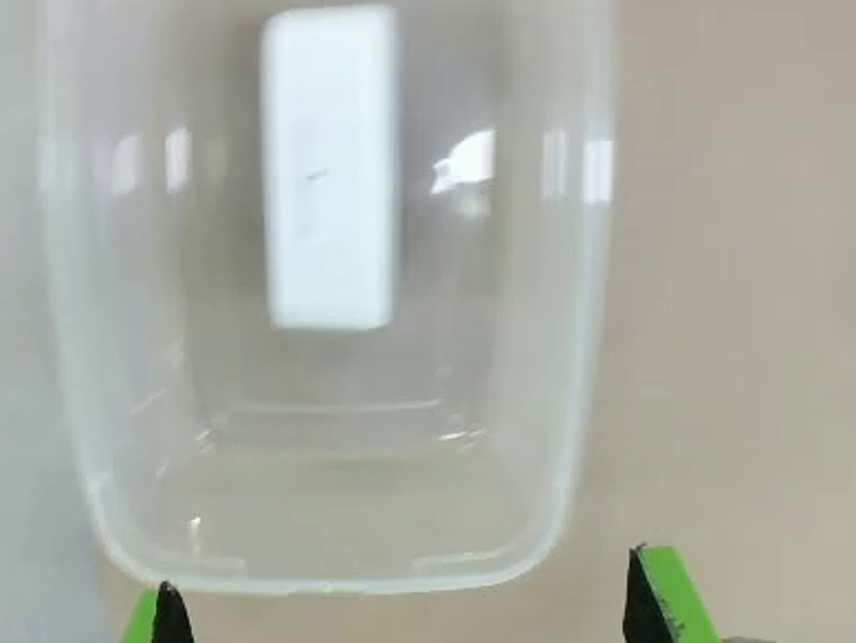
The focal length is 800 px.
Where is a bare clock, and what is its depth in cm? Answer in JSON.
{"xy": [333, 164], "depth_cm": 32.0}
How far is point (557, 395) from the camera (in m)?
0.33
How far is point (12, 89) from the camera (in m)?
0.44
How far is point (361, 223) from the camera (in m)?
0.33
